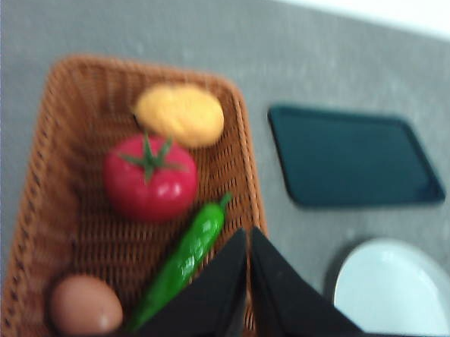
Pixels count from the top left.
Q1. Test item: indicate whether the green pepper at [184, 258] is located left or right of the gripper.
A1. Left.

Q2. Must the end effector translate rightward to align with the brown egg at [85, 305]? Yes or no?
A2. No.

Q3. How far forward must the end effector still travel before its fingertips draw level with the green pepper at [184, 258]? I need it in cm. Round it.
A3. Roughly 15 cm.

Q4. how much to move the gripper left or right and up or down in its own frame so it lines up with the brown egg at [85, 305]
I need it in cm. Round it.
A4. Left: 12 cm, down: 12 cm.

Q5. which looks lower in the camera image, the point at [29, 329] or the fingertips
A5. The point at [29, 329].

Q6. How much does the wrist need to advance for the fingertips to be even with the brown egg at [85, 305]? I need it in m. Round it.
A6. Roughly 0.09 m.

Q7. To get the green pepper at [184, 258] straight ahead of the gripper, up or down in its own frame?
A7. Down.

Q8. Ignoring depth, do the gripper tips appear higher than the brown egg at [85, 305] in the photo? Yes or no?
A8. Yes.

